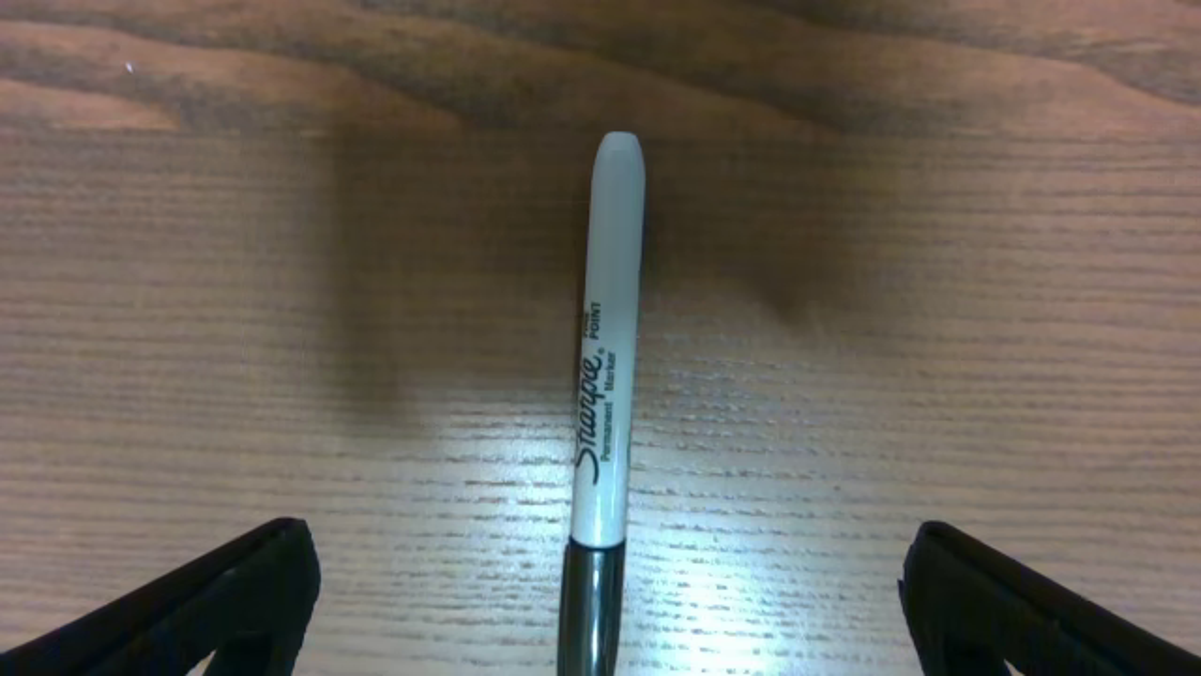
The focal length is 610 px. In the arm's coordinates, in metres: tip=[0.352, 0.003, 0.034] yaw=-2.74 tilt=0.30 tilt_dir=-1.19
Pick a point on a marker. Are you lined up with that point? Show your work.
Marker: pixel (593, 560)
Going straight down, the gripper lands at: (599, 471)
Offset right in the picture: about -0.001 m
Offset up in the picture: about -0.021 m
Picture right, in the arm's axes = (cos(yaw), sin(yaw)) = (cos(-2.74), sin(-2.74)) = (-0.920, -0.391)
Picture up, in the arm's axes = (-sin(yaw), cos(yaw)) = (0.391, -0.920)
Move = offset right * picture right + offset up * picture up = -0.001 * (-0.920, -0.391) + (-0.021) * (0.391, -0.920) = (-0.007, 0.020) m
New position = tip + move = (0.352, 0.003) + (-0.007, 0.020) = (0.345, 0.023) m
Distance to move = sqrt((-0.007)^2 + 0.020^2) = 0.021 m
Lined up (within 0.02 m)? 0.021 >= 0.02, so no
